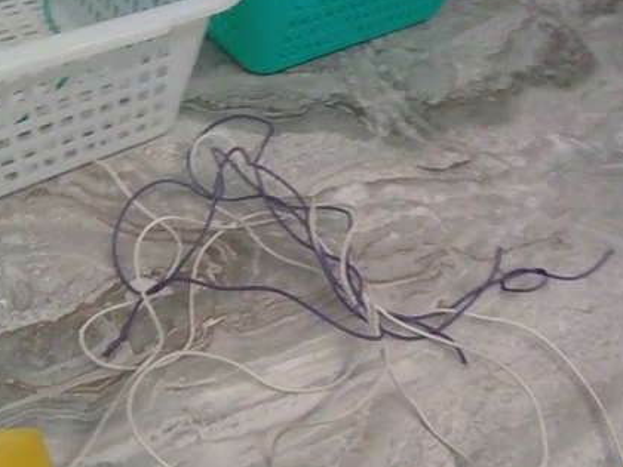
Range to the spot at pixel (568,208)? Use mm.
367 mm

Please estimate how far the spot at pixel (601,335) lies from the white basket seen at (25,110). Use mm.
307 mm

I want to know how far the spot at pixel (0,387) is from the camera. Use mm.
249 mm

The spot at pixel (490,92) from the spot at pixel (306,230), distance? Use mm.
208 mm

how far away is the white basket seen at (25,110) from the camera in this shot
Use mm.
265 mm

